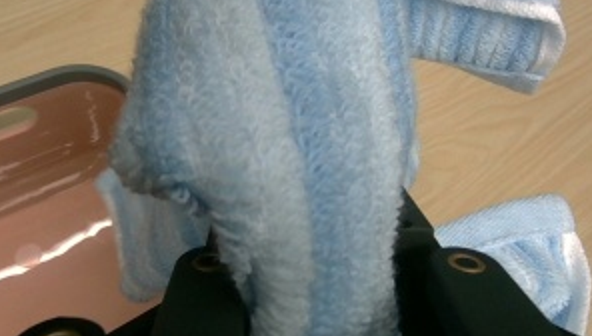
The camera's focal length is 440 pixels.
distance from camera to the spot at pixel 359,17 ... 69 millimeters
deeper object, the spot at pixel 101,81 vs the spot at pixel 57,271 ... the spot at pixel 57,271
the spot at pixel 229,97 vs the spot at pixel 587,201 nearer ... the spot at pixel 229,97
